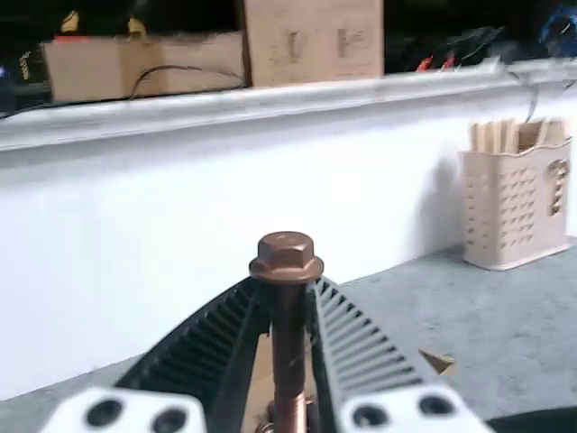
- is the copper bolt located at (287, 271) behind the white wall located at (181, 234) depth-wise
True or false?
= false
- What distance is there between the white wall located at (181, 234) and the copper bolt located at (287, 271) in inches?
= 15.0
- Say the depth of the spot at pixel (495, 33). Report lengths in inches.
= 27.5
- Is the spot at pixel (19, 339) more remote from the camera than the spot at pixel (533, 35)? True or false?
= false
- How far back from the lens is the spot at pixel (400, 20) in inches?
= 26.0
